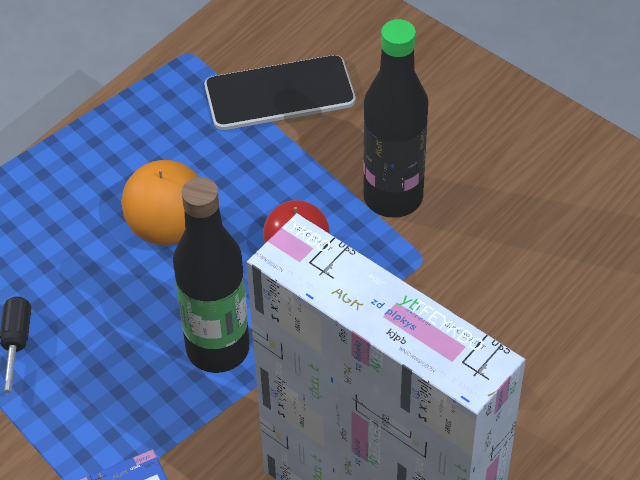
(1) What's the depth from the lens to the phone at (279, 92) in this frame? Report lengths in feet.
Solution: 5.7
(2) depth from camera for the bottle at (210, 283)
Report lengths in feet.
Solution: 4.7
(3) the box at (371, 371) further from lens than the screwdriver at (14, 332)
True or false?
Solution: false
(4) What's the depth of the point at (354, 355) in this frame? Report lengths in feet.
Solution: 4.0
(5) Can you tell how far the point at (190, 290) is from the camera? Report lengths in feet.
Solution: 4.7
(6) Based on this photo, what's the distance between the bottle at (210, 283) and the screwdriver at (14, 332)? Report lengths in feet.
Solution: 0.7
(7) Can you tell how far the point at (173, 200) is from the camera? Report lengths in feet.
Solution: 5.2
